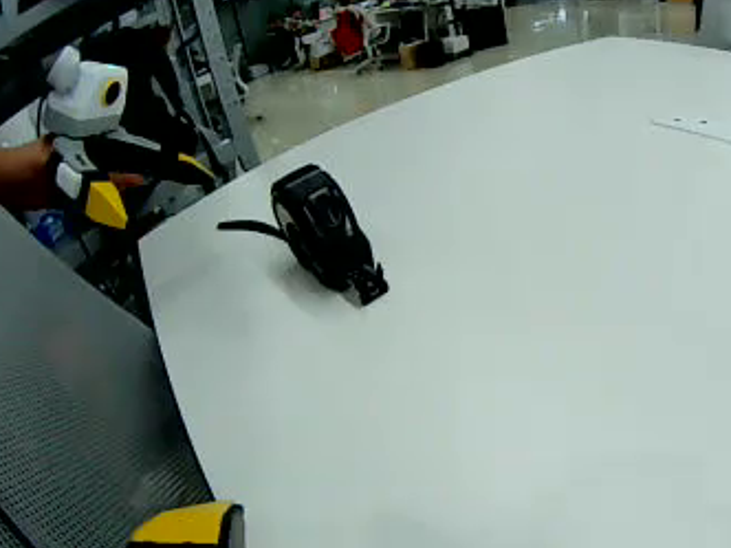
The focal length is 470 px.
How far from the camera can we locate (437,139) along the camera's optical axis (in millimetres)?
575

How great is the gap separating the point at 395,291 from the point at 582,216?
163 millimetres

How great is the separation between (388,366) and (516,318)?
85mm

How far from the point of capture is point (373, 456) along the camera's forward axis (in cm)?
23.1

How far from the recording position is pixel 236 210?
0.582 m

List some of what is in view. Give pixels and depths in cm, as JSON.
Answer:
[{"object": "tape measure", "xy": [324, 229], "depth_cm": 34.2}]

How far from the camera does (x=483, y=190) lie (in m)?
0.428

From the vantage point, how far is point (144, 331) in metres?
0.414

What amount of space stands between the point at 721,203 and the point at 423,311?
26.7 cm

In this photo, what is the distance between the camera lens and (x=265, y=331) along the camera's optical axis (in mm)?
352

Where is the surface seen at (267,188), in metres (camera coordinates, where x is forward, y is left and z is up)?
(0.608, 0.135, 0.112)

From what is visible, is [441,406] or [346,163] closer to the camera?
[441,406]

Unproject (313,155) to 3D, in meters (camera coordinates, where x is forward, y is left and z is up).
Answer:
(0.660, 0.081, 0.169)

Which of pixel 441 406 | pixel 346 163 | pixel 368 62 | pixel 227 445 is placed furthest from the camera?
pixel 368 62

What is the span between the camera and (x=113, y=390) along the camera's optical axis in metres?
0.297

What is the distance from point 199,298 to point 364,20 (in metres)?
4.919

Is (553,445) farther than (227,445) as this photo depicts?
No

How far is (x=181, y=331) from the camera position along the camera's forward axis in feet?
1.286
